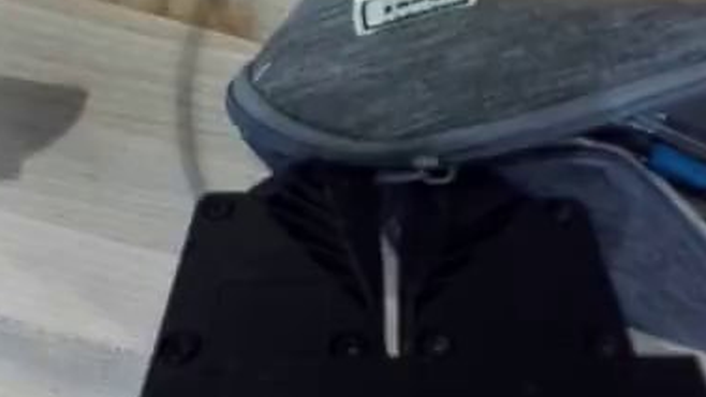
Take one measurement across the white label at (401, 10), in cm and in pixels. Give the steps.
Physical size ≈ 3.5 cm
Opposite edges: (355, 16), (474, 3)
Apparent size = √((474 − 355)² + (16 − 3)²) = 120 px
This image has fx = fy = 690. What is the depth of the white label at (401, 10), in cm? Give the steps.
Distance from the camera = focal length × physical size / apparent size = 690 × 3.5 / 120 = 20.1 cm
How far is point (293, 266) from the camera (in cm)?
14.4
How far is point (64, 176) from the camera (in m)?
0.266
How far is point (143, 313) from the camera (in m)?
0.276
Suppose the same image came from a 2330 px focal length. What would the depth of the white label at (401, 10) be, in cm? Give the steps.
Distance from the camera = focal length × physical size / apparent size = 2330 × 3.5 / 120 = 68.0 cm
